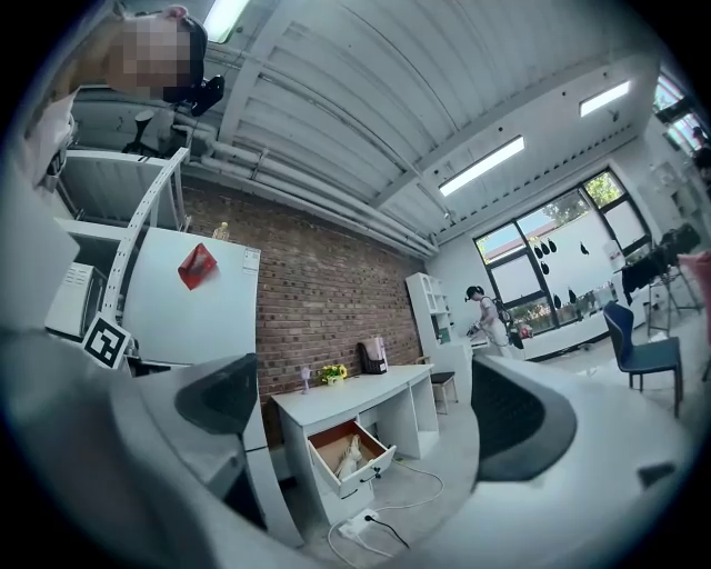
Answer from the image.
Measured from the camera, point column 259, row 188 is 154cm away.
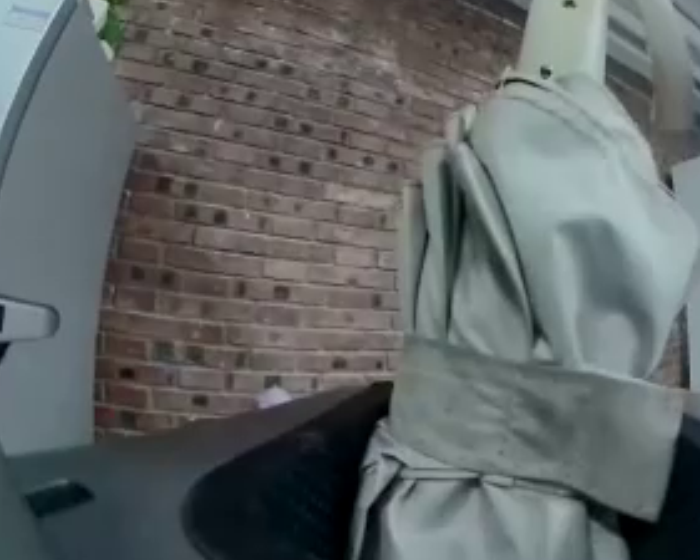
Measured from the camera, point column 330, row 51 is 119cm away.
